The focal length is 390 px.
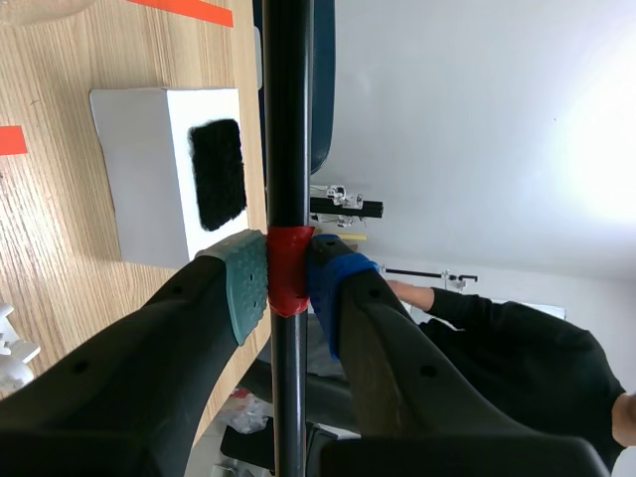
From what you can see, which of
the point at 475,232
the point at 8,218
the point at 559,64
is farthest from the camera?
the point at 475,232

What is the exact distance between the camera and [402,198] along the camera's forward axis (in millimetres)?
1883

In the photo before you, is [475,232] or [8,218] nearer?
[8,218]

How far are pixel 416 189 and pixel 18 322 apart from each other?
5.559 ft

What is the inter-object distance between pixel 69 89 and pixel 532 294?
2527 mm

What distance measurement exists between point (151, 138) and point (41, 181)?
84 mm

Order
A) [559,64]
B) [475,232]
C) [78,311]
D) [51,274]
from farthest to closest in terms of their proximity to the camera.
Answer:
[475,232]
[559,64]
[78,311]
[51,274]

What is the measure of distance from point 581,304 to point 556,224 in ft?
2.444

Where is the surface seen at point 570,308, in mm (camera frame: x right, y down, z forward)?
(1469, 430, 2290)

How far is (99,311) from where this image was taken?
0.346m

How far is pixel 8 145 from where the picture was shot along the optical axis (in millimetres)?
258

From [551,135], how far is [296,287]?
166.7 cm

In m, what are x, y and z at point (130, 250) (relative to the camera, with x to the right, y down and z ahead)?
(-0.180, 0.013, 0.359)

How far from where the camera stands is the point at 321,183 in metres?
1.888

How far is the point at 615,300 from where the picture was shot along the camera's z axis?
7.296 feet

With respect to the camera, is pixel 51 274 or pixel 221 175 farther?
pixel 221 175

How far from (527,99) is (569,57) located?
6.96 inches

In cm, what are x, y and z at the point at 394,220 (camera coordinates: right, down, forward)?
(36.3, -8.5, 203.1)

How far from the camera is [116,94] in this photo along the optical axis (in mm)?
304

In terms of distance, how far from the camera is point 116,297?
36.4 centimetres

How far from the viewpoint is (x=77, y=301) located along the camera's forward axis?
1.057 feet

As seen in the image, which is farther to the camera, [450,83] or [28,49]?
[450,83]

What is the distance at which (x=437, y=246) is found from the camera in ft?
7.014
